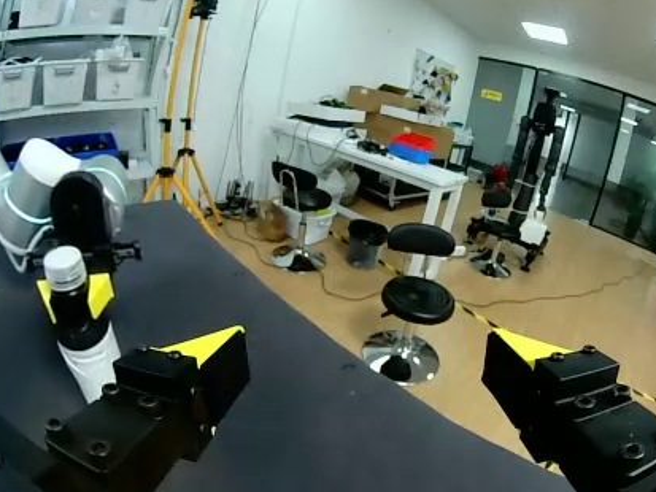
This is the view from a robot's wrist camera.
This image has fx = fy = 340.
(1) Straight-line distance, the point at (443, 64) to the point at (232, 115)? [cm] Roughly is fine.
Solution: around 294 cm
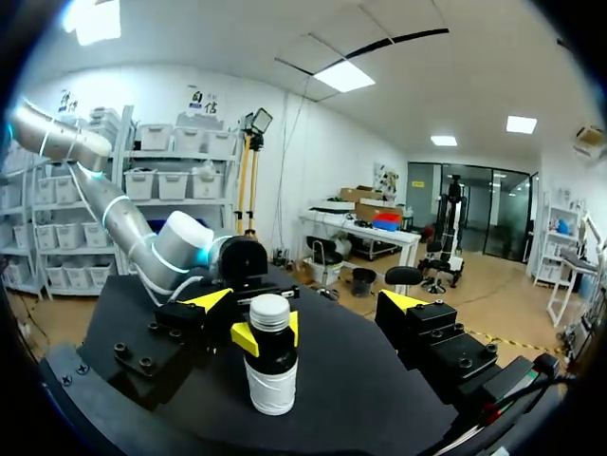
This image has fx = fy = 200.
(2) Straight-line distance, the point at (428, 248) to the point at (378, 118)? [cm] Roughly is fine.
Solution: around 230 cm
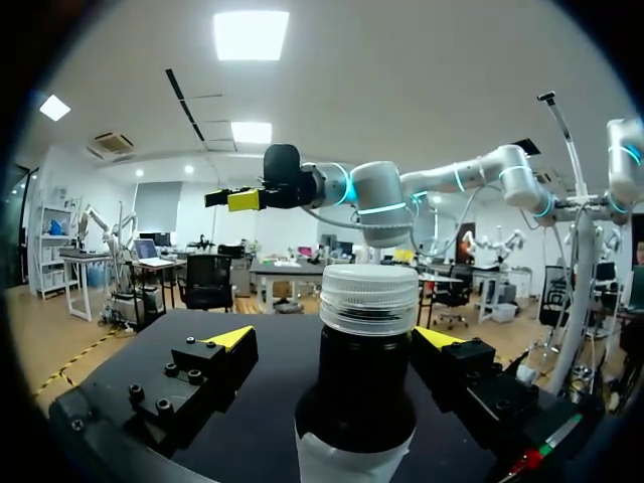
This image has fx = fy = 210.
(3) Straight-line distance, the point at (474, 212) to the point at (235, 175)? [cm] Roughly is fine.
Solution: around 626 cm
